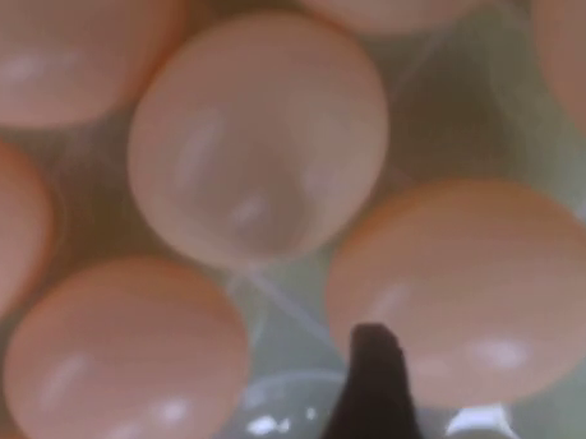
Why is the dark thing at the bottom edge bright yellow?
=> It isn't yellow; it's black.
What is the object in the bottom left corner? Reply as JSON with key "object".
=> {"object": "egg"}
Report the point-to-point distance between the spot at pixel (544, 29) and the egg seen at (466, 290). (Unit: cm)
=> 4.9 centimetres
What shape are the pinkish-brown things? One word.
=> Oval
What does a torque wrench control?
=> How tightly a bolt is turned.
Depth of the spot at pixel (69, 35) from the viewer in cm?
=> 14.4 centimetres
